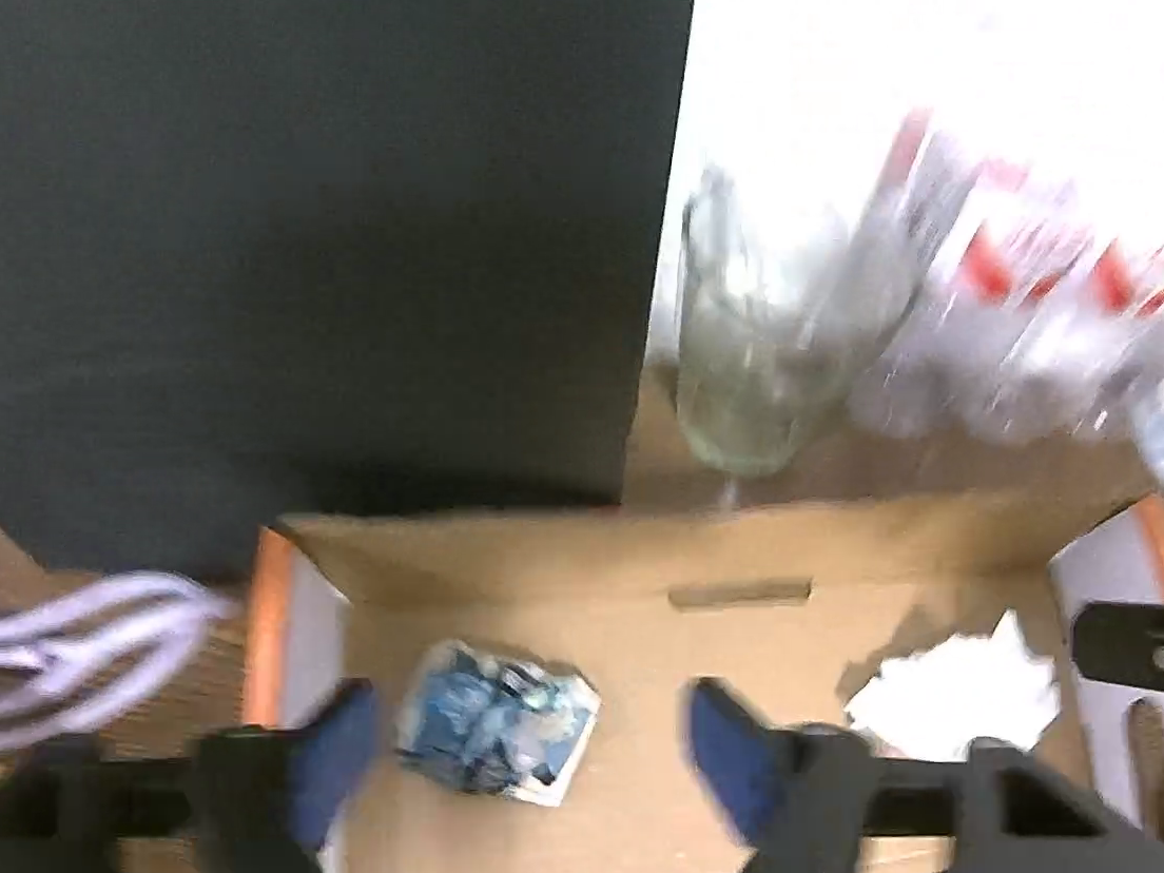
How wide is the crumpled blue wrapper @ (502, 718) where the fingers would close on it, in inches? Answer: My estimate is 2.8 inches.
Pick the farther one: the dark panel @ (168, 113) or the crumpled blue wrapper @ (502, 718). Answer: Looks like the crumpled blue wrapper.
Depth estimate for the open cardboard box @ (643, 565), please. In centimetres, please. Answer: Estimated at 29.2 centimetres.
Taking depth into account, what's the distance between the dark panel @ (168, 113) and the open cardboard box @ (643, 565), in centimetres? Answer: Somewhere around 22.1 centimetres.
